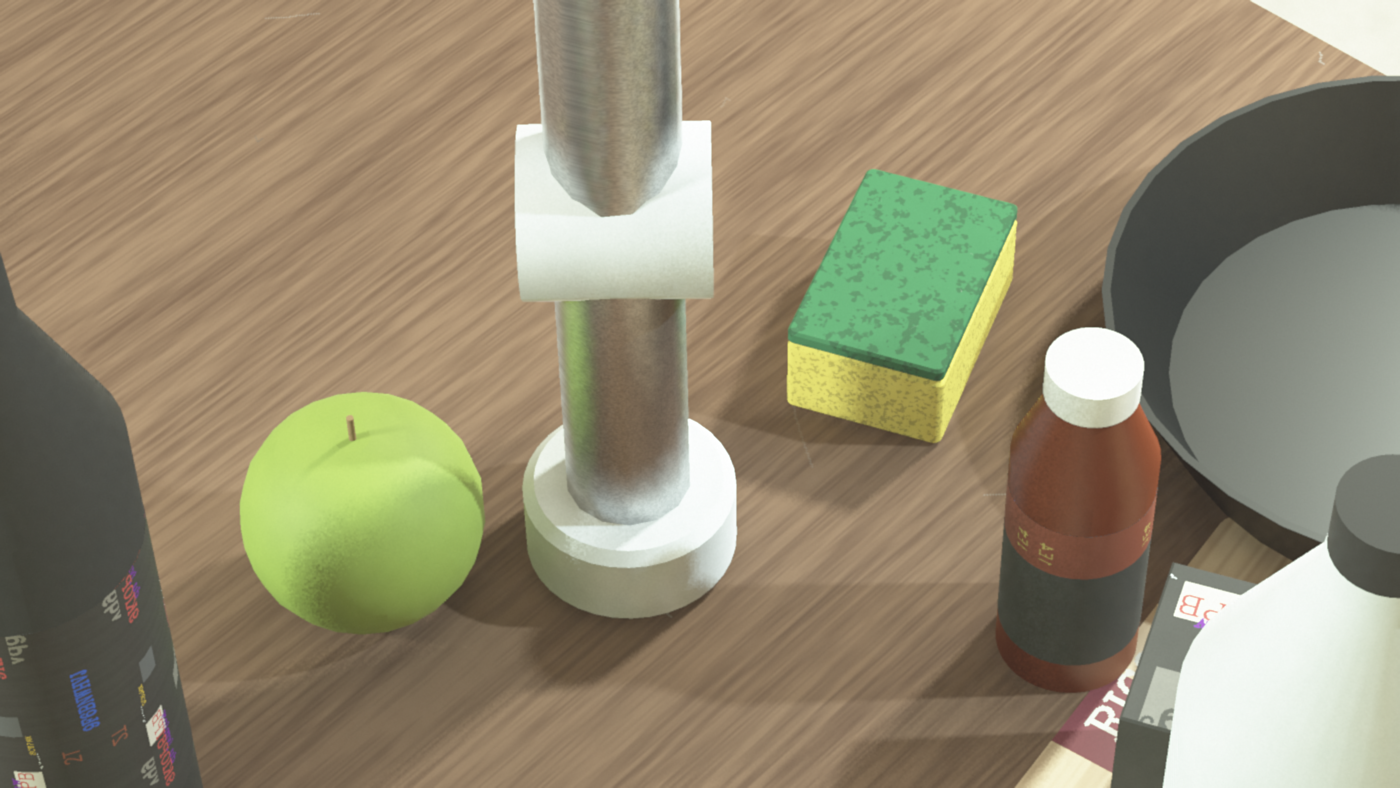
Along the viewing direction, how far away is the point at (28, 9)?
[A] 856 millimetres [B] 1367 millimetres [C] 536 millimetres [D] 335 millimetres
Answer: B
Tell me the distance from the viewpoint to the point at (584, 643).
[A] 626 millimetres [B] 1146 millimetres
Answer: B
How far does the sponge at (901, 305) lie from the point of view of this shot?
[A] 726 millimetres [B] 1195 millimetres [C] 441 millimetres
Answer: B
Guess how far the point at (1310, 751) is from the lens.
[A] 1668 millimetres [B] 383 millimetres [C] 799 millimetres
Answer: C
Quick sanity check: the bottle at (1078, 518) more than 840 millimetres out from the camera?
[A] No [B] Yes
Answer: B
I need the actual distance from the point at (1193, 140) to the bottle at (1078, 518), not the on-screen one.
[A] 65 millimetres [B] 122 millimetres [C] 230 millimetres
Answer: C
I want to know how far the point at (1116, 397) is from the camera.
[A] 1034 millimetres [B] 526 millimetres [C] 2036 millimetres
Answer: A
